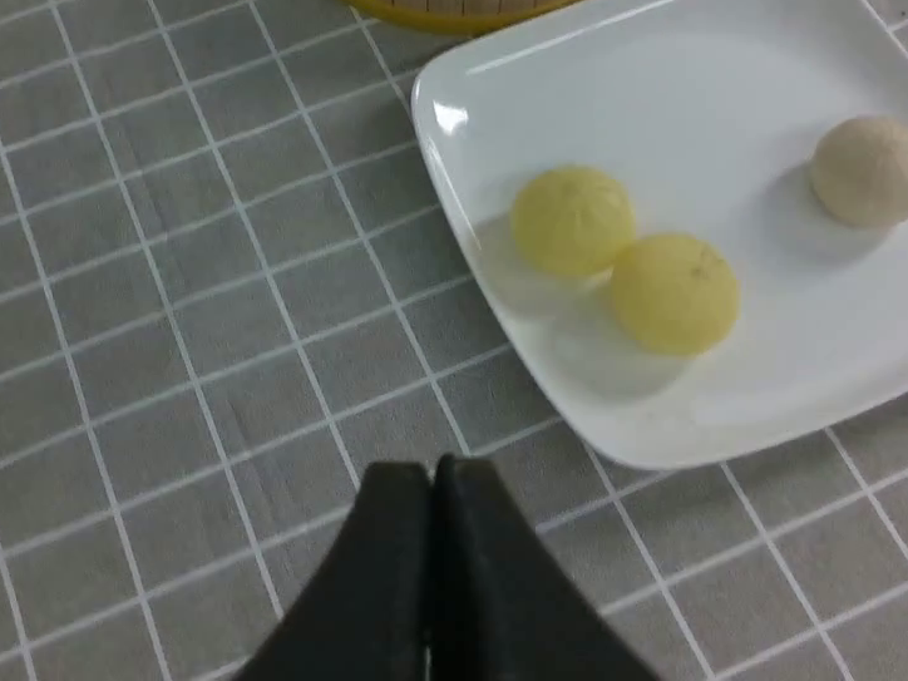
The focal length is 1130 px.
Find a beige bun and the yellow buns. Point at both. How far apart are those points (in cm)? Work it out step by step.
Beige bun: at (874, 171), depth ≈ 48.4 cm
Yellow buns: at (571, 221), depth ≈ 47.7 cm
Offset in the image plane ≈ 13.1 cm
Depth offset = 48.4 - 47.7 = 0.7 cm
Total distance = √(offset in the image plane² + depth offset²) = √(13.1² + 0.7²) = 13.1 cm
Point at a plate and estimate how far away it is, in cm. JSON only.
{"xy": [702, 55], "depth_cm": 55.7}
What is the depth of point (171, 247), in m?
0.524
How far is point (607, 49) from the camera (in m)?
0.560
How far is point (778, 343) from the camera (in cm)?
48.5
